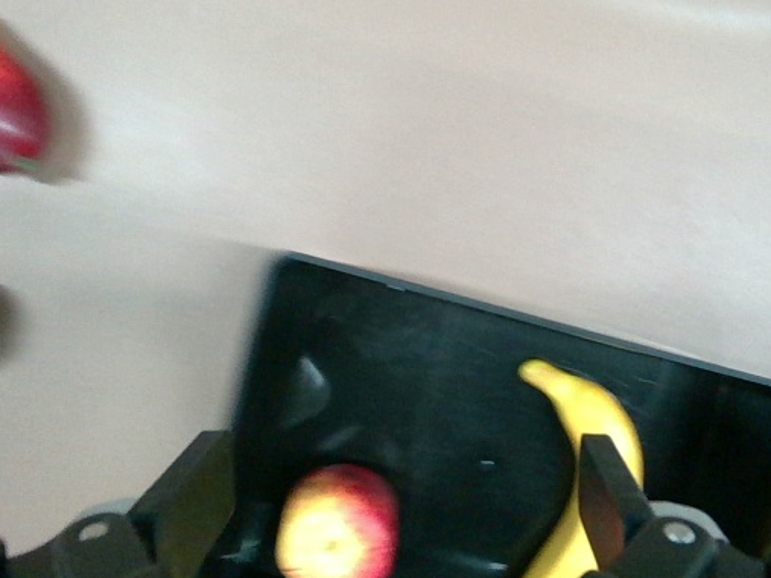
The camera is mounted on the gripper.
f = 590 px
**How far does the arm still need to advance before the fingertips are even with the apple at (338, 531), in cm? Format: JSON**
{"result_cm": 17.1}

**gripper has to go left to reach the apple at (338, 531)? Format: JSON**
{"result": true}

